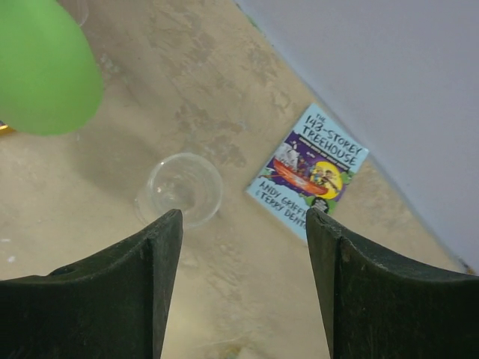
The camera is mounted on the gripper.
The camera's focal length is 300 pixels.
- forward gap from fingertips along the tool axis to the book: 224mm
- the book side relative to gripper (left/right): right
